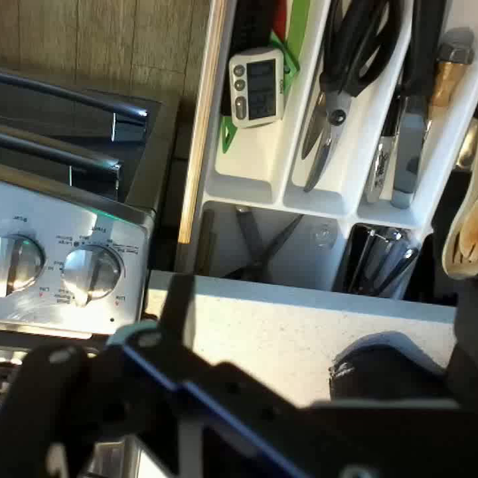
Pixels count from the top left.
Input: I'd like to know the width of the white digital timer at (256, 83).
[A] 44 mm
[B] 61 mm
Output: [B]
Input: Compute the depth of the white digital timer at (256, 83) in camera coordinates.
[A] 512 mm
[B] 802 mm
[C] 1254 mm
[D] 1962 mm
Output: [A]
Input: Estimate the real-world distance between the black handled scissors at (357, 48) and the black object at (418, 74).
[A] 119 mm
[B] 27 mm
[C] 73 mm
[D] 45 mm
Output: [C]
